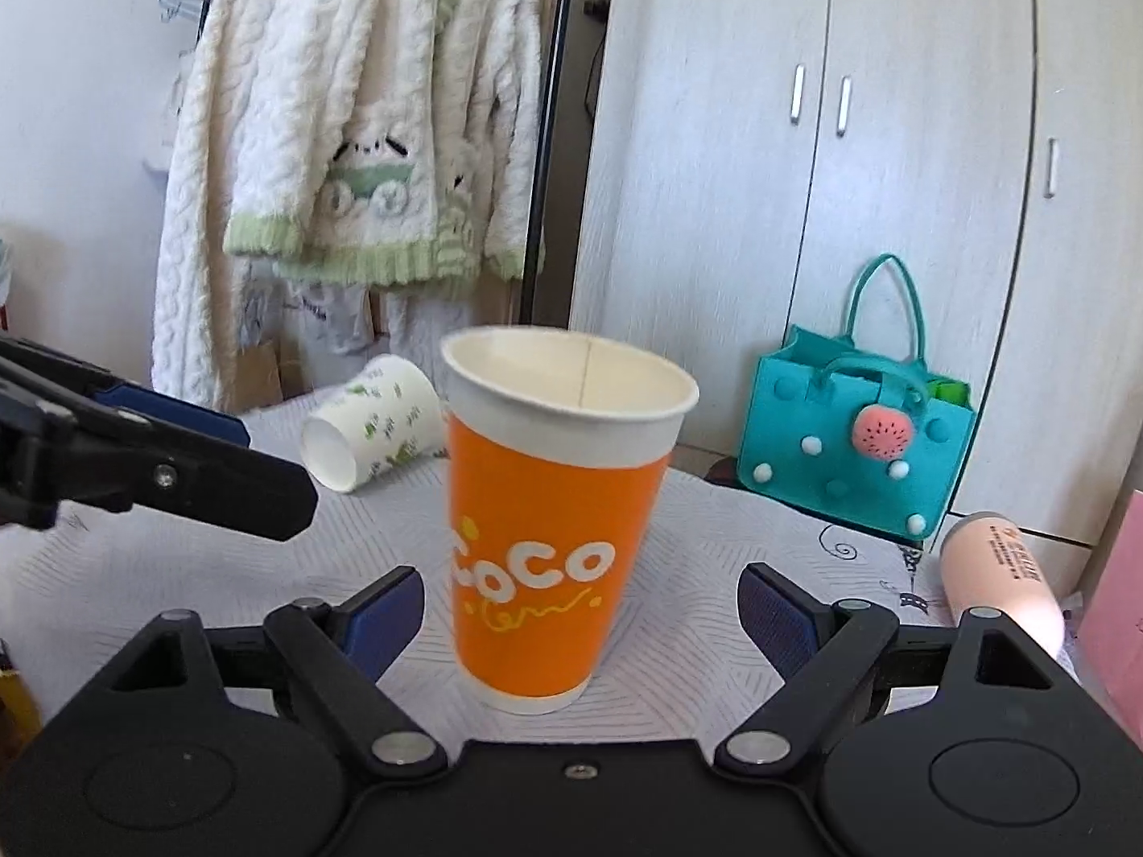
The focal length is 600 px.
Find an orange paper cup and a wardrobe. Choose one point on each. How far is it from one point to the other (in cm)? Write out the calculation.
Orange paper cup: at (564, 425), depth ≈ 15.8 cm
Wardrobe: at (944, 72), depth ≈ 65.7 cm
Offset in the image plane ≈ 79.5 cm
Depth offset = 65.7 − 15.8 = 49.9 cm
Total distance = √(offset in the image plane² + depth offset²) = √(79.5² + 49.9²) = 93.9 cm
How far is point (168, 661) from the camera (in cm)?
6.9
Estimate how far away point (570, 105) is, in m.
1.10
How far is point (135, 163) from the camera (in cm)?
99.9
